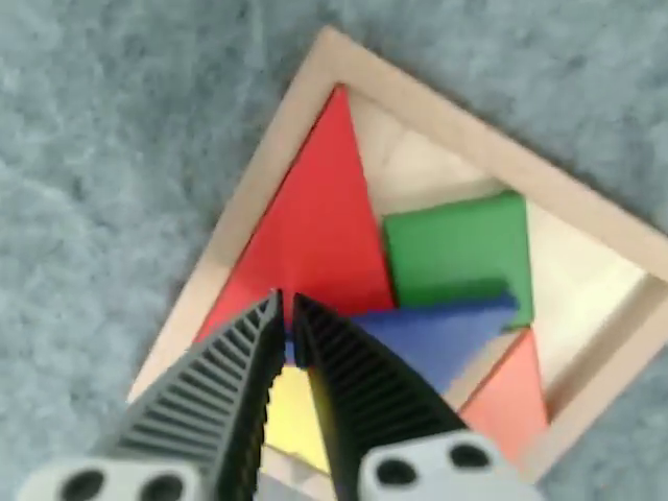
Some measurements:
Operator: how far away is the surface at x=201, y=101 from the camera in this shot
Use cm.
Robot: 12.5 centimeters.
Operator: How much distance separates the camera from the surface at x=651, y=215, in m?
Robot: 0.126 meters.
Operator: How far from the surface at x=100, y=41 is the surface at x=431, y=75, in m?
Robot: 0.086 meters.
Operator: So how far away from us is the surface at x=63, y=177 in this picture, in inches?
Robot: 5.3 inches.
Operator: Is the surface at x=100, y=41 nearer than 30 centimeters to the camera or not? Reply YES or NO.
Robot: YES.
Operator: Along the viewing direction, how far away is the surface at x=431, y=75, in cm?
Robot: 12.0 centimeters.
